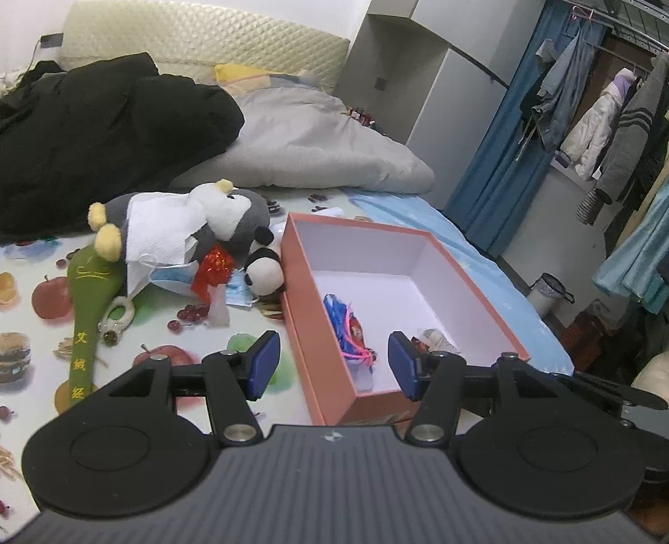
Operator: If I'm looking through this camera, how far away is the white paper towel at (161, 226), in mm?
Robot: About 401mm.
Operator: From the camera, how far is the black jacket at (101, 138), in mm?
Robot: The black jacket at (101, 138) sits about 446mm away.
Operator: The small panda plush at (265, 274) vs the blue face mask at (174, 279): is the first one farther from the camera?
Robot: yes
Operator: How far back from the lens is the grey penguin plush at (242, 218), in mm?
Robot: Roughly 509mm from the viewpoint.
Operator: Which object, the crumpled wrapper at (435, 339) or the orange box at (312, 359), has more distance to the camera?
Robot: The more distant is the crumpled wrapper.
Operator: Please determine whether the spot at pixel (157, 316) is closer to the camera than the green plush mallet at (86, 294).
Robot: no
